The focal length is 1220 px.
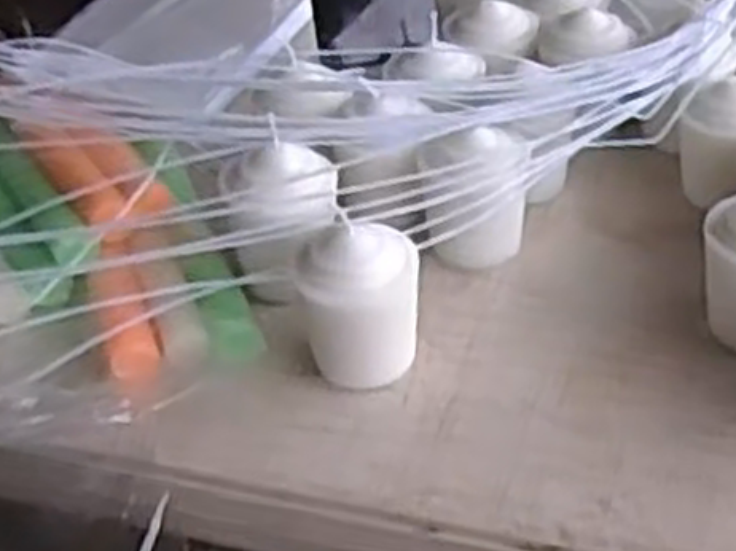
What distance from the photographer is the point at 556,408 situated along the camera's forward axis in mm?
559

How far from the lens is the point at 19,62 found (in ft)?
2.453

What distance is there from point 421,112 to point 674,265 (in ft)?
0.512

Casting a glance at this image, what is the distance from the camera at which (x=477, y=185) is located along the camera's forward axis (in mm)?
611

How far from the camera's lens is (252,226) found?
1.981ft

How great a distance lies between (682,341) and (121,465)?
0.269 metres

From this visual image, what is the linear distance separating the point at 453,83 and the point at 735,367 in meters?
0.212

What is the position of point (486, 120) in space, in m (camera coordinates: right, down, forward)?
(0.062, -0.081, 0.627)

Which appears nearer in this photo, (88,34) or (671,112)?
(671,112)

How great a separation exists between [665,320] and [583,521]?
0.132 metres

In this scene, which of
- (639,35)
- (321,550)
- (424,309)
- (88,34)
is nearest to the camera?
(321,550)

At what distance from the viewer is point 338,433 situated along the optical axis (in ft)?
1.839

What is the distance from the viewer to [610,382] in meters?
0.567

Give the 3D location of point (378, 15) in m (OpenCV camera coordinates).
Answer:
(0.006, -0.159, 0.736)

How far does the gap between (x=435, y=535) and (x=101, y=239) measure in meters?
0.232

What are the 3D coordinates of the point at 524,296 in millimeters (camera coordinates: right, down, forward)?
(81, 11, 626)

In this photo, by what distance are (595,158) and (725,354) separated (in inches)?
6.63

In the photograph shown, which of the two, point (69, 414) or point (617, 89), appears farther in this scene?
point (617, 89)

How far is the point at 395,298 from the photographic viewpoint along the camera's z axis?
561mm

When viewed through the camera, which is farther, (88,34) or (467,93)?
(88,34)

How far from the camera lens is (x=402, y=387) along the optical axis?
1.891ft

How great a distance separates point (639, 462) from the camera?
0.532 metres

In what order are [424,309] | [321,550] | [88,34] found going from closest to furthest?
[321,550], [424,309], [88,34]
